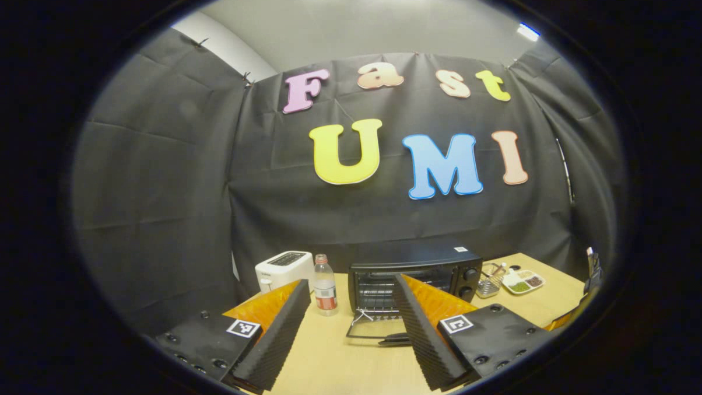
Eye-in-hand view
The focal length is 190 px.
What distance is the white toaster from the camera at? roughly 49.6 centimeters
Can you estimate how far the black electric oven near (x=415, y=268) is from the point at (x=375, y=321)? roughly 21.6 centimeters
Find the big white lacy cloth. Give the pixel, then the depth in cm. no big white lacy cloth in view
